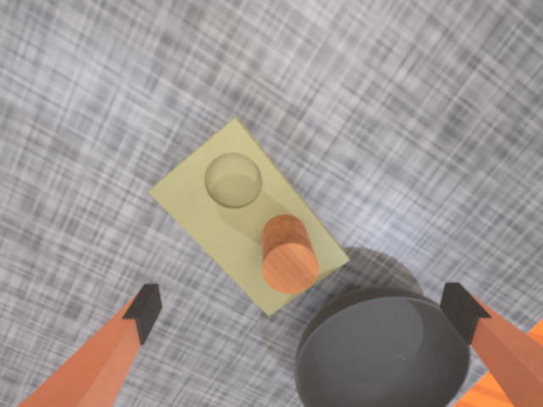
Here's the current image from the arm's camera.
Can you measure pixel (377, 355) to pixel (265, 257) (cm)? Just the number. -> 14.5
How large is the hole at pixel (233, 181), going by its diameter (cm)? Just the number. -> 3.4
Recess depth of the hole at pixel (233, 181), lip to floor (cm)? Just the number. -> 0.5
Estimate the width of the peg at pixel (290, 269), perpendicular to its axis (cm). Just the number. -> 2.8
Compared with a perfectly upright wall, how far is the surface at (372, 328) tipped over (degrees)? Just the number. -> 90
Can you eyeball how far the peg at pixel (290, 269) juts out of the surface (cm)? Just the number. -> 4.1
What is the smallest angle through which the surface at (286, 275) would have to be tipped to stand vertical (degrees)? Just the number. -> 90
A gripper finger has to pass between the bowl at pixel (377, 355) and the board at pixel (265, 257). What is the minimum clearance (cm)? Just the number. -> 1.5
